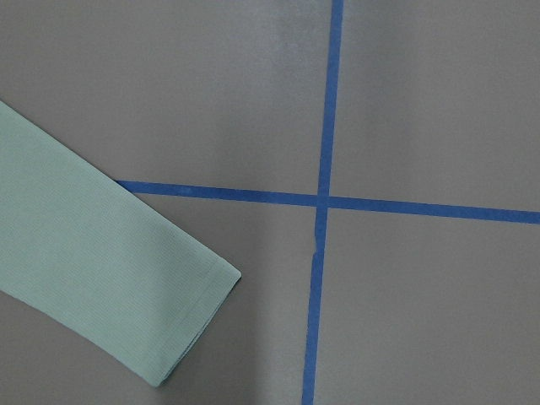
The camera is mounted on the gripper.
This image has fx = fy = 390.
Query: Estimate the real-world distance between the spot at pixel column 233, row 188 and the spot at pixel column 33, row 279. Use metres. Roughly is fine.
Result: 0.20 meters
Query: What's the depth to the spot at pixel column 233, row 188? Use metres. Roughly is fine.
Result: 0.34 meters
Query: Compute the norm of the vector from the spot at pixel column 514, row 257 to the spot at pixel column 18, row 51. Use metres. Roughly is fine.
Result: 0.48 meters
Query: Please verify whether the lens is less than 0.5 meters from the spot at pixel column 521, row 164.
Result: yes
Query: Estimate depth: the spot at pixel column 446, row 296. Use metres. Roughly is fine.
Result: 0.33 meters
